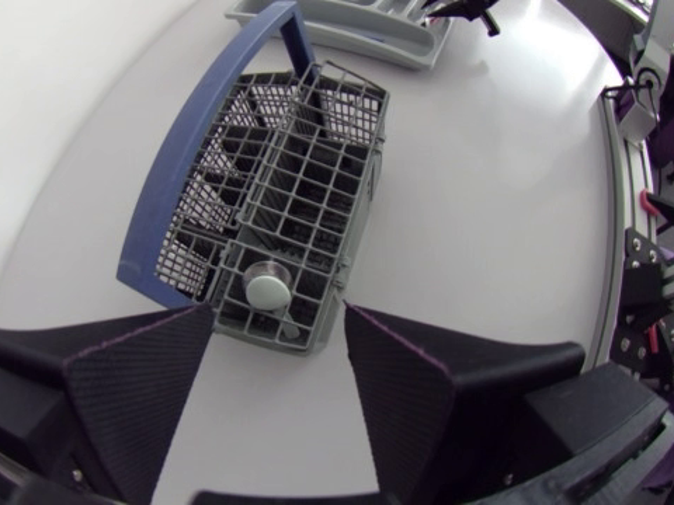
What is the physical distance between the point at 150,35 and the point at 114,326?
2.552 feet

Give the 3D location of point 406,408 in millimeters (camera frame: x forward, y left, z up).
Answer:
(59, -15, -32)

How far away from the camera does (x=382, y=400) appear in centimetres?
7.1

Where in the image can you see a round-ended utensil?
(267, 289)

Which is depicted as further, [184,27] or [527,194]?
[184,27]

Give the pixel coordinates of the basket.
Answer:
(306, 184)

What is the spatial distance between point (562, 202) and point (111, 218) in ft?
2.150

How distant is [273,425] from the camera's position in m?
0.271

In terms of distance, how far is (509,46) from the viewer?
440 millimetres

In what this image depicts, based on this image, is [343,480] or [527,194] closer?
[343,480]

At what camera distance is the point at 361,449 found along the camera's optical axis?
0.249 metres

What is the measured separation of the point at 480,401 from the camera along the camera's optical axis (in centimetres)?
4.2

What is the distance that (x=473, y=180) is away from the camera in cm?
37.5

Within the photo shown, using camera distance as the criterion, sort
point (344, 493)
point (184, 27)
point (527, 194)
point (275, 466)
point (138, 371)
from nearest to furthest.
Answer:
point (138, 371), point (344, 493), point (275, 466), point (527, 194), point (184, 27)

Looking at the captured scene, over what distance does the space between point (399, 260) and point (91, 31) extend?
715 mm

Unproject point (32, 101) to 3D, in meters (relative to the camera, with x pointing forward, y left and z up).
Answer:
(0.334, 0.557, 0.275)

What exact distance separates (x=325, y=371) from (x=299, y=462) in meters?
0.119

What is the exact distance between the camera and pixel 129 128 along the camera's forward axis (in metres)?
0.434

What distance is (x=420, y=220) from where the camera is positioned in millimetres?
362
